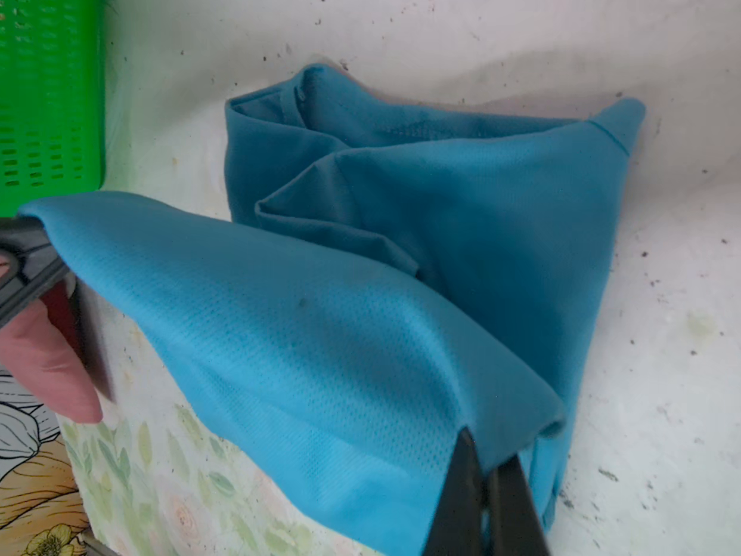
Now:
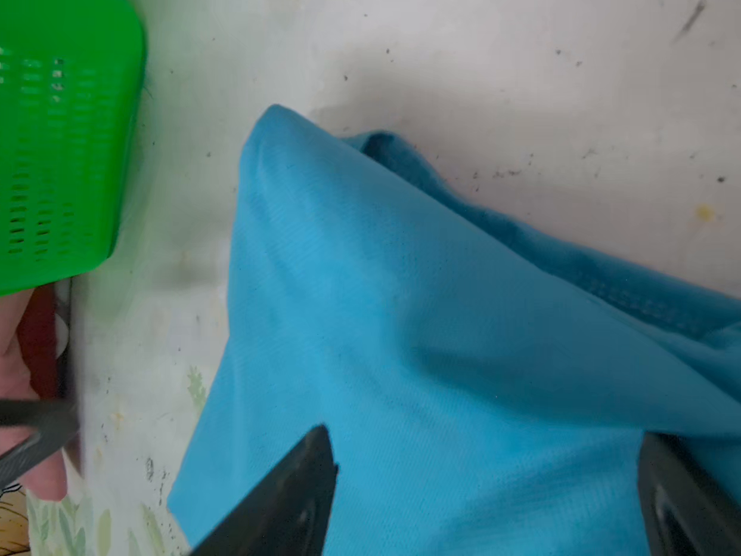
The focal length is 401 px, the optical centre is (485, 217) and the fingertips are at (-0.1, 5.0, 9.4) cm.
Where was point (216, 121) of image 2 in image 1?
[184, 17]
